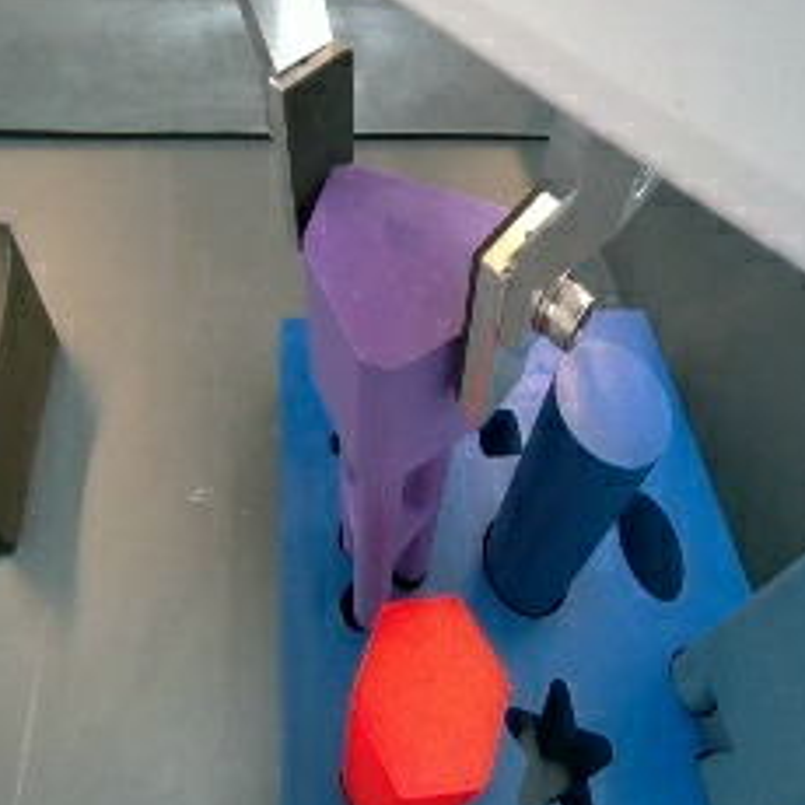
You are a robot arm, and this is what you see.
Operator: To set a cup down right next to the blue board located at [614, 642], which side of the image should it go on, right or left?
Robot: Right.
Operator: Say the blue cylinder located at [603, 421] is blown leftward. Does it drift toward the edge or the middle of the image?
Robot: The middle.
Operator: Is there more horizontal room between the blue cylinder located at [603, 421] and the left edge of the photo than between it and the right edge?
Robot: Yes.
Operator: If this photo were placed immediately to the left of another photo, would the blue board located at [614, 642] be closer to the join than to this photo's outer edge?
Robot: Yes.
